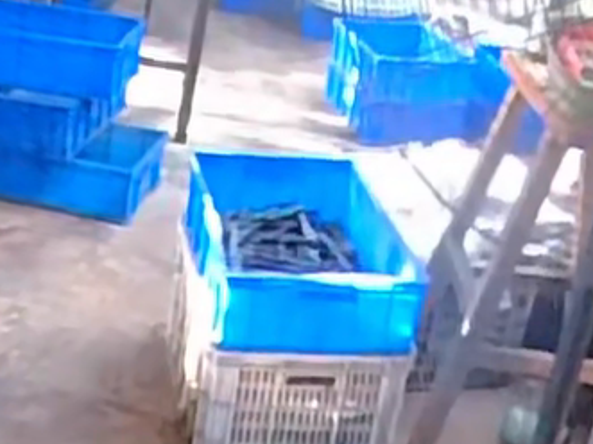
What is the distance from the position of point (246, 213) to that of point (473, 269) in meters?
0.511

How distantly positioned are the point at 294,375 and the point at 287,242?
46.2 cm

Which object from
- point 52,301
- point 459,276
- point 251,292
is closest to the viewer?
point 251,292

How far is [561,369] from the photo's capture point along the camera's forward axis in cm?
190.1

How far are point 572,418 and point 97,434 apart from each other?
0.877m

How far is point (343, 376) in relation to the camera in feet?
6.565

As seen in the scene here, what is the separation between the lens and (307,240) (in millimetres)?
2390

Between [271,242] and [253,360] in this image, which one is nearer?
[253,360]

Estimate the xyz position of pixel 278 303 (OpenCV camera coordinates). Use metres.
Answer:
(-0.031, 0.137, 1.889)

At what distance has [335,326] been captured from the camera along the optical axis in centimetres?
194.9

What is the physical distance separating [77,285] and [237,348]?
0.937 metres

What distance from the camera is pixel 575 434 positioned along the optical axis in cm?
206.8

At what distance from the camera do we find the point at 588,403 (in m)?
2.034

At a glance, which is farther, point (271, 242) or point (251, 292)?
point (271, 242)

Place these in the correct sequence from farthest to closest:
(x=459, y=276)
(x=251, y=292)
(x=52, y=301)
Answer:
1. (x=52, y=301)
2. (x=459, y=276)
3. (x=251, y=292)

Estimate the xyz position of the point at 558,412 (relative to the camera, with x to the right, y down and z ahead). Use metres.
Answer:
(0.447, 0.328, 1.979)

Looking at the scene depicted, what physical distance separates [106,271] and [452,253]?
3.382 feet

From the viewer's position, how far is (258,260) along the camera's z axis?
2.351m

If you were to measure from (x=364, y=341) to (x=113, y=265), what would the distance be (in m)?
1.057

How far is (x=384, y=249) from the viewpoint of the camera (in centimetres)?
235.1

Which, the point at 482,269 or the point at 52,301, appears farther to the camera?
the point at 52,301

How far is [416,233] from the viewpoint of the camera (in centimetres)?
238.1

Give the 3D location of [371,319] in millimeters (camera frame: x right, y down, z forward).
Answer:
(129, 169, 1963)
